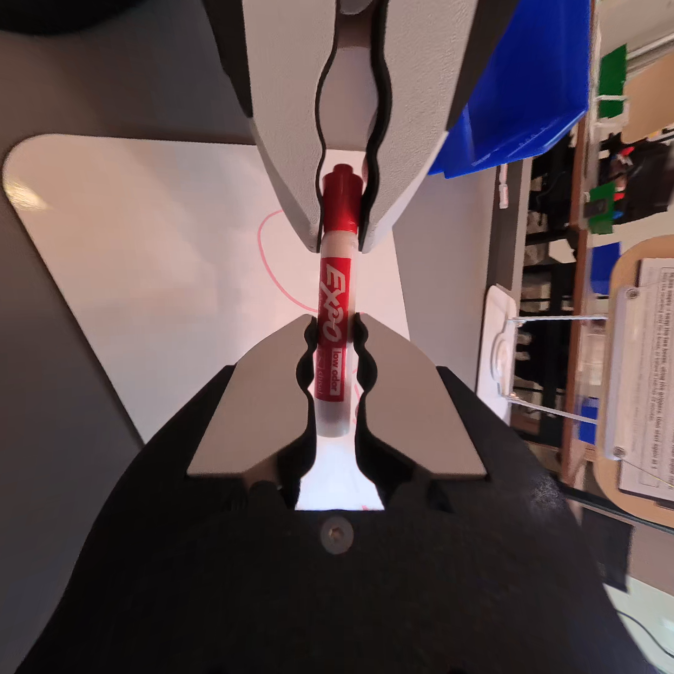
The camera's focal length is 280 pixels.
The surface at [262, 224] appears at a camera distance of 17cm.
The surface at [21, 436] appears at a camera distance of 11cm.
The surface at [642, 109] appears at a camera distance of 139cm.
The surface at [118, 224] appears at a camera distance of 12cm.
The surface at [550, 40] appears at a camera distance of 36cm.
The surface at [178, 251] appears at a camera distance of 14cm.
